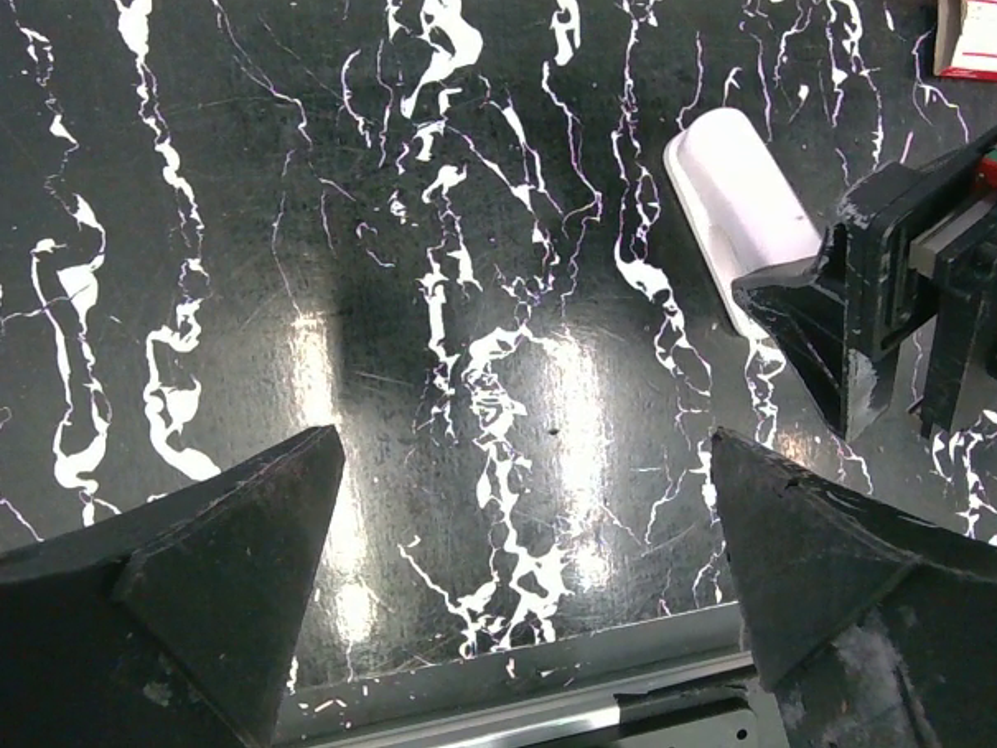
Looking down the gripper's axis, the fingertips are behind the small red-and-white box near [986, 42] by 24.2 centimetres.
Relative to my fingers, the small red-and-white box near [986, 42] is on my right.
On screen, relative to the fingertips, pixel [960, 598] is lower.
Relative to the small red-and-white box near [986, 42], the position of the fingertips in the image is lower.
